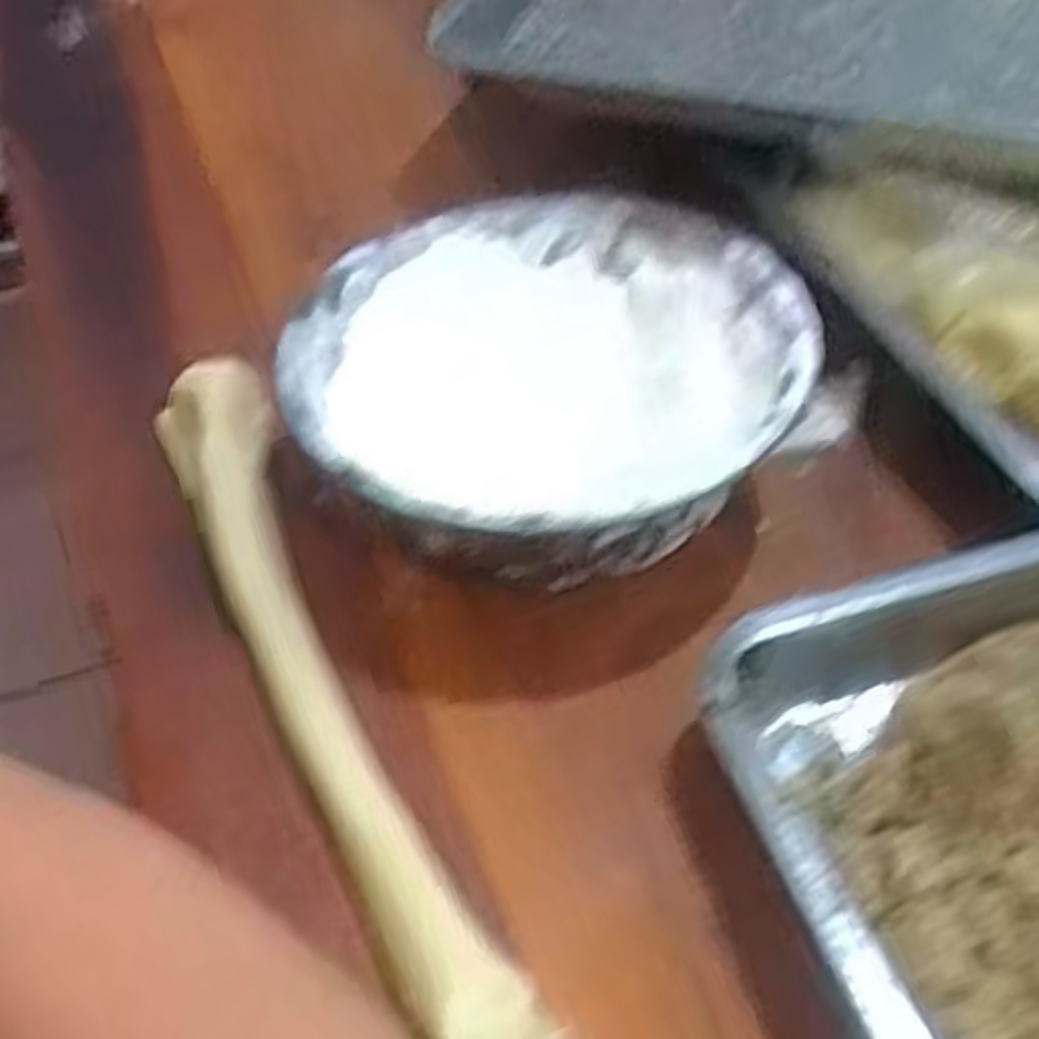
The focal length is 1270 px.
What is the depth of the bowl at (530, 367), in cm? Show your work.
Edge pixels: (274, 391), (858, 391)
True span ≈ 26.6 cm
Apparent span = 858 − 274 = 584 px
Distance from the camera = focal length × true span ÷ apparent span = 1270 × 26.6 ÷ 584 = 57.8 cm
